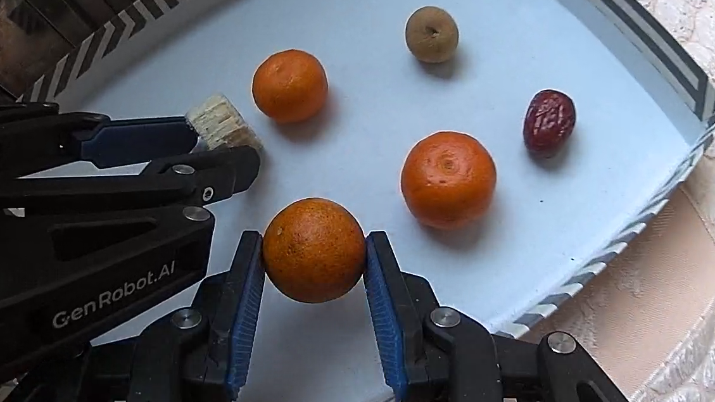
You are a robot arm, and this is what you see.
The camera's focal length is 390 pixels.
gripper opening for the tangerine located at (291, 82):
31 mm.
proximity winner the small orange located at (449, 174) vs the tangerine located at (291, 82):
The small orange.
